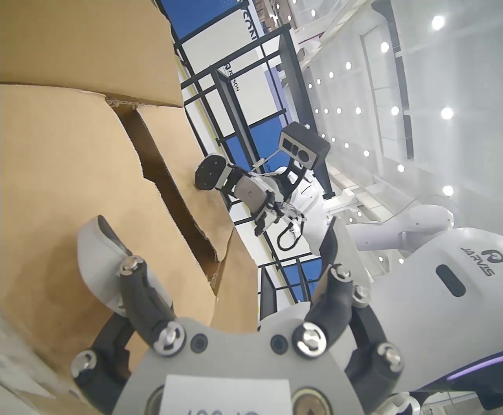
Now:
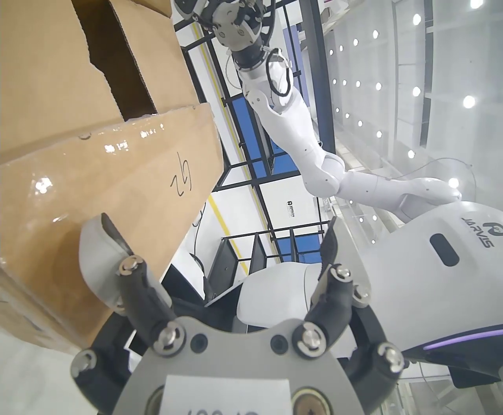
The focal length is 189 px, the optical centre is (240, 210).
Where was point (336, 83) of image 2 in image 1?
[318, 113]
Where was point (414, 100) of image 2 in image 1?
[394, 118]
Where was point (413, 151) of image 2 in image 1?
[403, 165]
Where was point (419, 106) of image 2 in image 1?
[400, 123]
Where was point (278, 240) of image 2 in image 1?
[284, 268]
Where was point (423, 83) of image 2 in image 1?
[400, 103]
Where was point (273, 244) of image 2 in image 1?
[280, 273]
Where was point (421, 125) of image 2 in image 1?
[405, 140]
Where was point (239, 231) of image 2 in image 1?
hidden
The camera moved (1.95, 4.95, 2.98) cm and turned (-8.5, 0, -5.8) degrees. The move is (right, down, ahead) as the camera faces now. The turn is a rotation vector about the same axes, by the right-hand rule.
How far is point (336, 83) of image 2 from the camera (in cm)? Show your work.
Same point in image 1: (318, 113)
Lens distortion: too large to triangulate
Estimated depth ≈ 464.8 cm
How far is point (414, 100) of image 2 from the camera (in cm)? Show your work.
Same point in image 1: (394, 118)
Lens distortion: too large to triangulate
Estimated depth ≈ 383.1 cm
